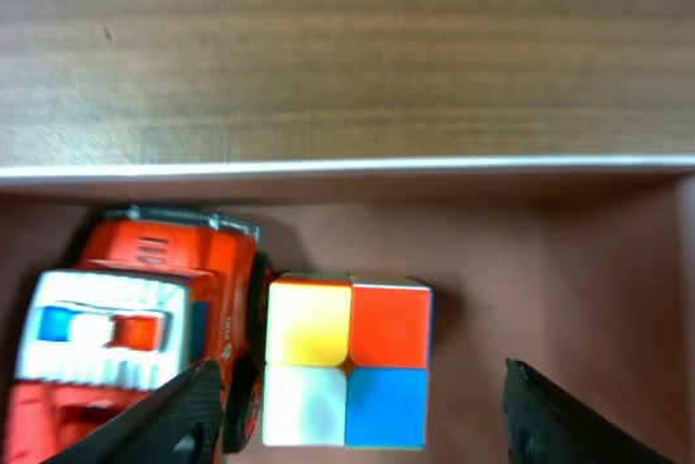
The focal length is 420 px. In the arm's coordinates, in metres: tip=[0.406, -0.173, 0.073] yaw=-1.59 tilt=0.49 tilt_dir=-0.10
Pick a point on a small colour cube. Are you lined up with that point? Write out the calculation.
Small colour cube: at (303, 427)
Going straight down, the gripper lands at: (353, 320)
Error right in the picture ≈ -0.015 m
Error up in the picture ≈ -0.019 m
Picture right, in the arm's axes = (cos(yaw), sin(yaw)) = (cos(-1.59), sin(-1.59)) = (-0.019, -1.000)
Picture up, in the arm's axes = (-sin(yaw), cos(yaw)) = (1.000, -0.019)
Move = error right * picture right + error up * picture up = -0.015 * (-0.019, -1.000) + (-0.019) * (1.000, -0.019) = (-0.019, 0.015) m
Target = tip + move = (0.406, -0.173) + (-0.019, 0.015) = (0.387, -0.158) m
Length of the move = sqrt((-0.019)^2 + 0.015^2) = 0.024 m
Lined up (within 0.02 m)? 0.024 >= 0.02, so no
